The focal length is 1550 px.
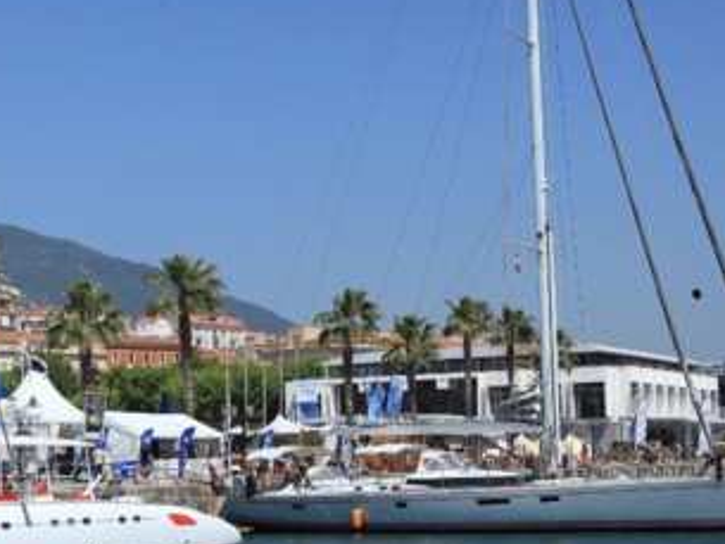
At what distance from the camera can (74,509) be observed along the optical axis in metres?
37.4

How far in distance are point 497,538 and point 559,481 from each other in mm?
2695

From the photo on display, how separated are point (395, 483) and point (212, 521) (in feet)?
28.3

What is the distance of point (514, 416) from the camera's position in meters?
54.8

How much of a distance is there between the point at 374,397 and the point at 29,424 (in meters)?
27.2

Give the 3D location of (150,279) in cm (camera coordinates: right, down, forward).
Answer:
(-1017, 34, 7440)

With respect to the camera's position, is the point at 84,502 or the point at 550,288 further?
the point at 550,288

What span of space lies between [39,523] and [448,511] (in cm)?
1459

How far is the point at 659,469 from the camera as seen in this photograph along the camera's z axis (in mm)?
69625

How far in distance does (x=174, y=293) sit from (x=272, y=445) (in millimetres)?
11717

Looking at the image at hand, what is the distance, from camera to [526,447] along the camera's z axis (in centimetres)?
6013

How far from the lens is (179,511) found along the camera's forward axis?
41.1 m

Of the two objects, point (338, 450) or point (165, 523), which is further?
point (338, 450)

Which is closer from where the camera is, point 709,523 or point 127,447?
point 709,523

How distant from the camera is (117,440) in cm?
6292

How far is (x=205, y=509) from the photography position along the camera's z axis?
52.3 metres

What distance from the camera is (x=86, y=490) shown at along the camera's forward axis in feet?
131

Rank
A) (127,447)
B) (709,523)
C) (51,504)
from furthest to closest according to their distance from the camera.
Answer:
(127,447) > (709,523) > (51,504)

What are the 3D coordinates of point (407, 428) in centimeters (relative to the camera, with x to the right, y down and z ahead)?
(151, 527, 5226)

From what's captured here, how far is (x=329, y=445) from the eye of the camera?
237ft

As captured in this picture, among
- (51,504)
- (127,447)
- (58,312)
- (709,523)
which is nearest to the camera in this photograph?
(51,504)

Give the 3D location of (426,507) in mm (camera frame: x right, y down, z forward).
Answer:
(1926, 7083, 46892)

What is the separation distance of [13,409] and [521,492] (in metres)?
14.8
